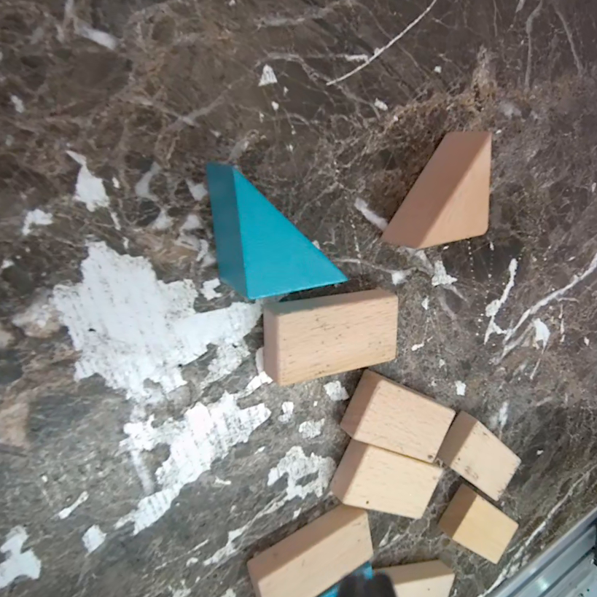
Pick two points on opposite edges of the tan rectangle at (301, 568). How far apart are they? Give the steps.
Actual size ≈ 6.0 cm
Opposite edges: (256, 596), (368, 528)
Size in the image = sqrt((368 - 256)^2 + (596 - 528)^2) = 131 px
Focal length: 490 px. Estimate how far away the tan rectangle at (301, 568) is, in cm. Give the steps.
Depth = focal length * actual size / size in the image = 490 * 6.0 / 131 = 22.4 cm
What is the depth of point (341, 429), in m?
0.24
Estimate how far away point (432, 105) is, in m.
0.22
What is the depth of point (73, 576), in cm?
18.5
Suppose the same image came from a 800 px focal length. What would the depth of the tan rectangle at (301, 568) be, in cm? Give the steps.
Depth = focal length * actual size / size in the image = 800 * 6.0 / 131 = 36.6 cm
